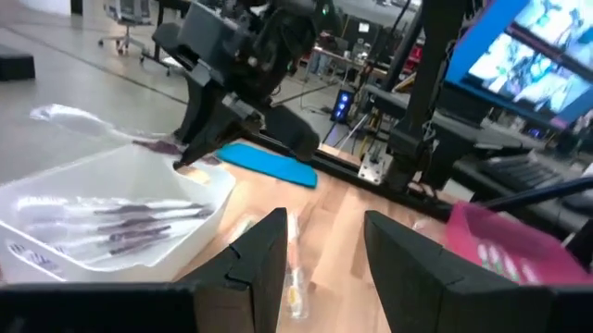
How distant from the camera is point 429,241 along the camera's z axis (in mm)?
80

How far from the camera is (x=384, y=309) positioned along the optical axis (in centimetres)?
8.8

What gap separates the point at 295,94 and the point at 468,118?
12.523 feet

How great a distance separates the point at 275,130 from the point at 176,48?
5.12 inches

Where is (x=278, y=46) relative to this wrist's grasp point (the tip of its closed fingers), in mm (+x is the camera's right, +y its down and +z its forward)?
(-28, -125, 148)

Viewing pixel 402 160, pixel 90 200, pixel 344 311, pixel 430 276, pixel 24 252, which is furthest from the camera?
pixel 402 160

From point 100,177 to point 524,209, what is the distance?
828mm

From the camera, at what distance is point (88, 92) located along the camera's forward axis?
2.681 m

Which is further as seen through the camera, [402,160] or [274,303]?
[402,160]

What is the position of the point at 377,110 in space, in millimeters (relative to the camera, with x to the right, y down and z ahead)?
(289, -217, 1105)

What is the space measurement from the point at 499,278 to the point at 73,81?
3.599m

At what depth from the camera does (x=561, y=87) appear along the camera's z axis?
0.939 meters

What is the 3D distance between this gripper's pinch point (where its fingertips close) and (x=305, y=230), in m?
0.350

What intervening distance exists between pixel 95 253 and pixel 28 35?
4.747 metres

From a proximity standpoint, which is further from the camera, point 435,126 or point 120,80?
point 120,80

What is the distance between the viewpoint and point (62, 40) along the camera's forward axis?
12.429 ft

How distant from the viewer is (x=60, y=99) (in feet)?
7.900

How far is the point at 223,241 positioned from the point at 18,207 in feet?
0.655

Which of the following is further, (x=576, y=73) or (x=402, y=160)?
(x=576, y=73)

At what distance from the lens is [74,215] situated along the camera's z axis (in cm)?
27.1

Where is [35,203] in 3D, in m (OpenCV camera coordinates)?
(-0.225, 0.029, 0.253)

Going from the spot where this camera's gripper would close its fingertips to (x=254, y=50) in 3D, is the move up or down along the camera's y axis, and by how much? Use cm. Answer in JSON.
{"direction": "up", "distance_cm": 10.9}

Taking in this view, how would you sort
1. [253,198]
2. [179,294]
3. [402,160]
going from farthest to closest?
[402,160] → [253,198] → [179,294]

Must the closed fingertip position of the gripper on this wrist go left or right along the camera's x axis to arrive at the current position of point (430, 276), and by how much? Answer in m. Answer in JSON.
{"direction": "right", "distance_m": 0.018}

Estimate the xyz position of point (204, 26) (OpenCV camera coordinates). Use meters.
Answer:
(-0.069, -0.104, 0.217)

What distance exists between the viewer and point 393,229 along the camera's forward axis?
3.44 inches

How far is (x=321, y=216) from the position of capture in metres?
0.499
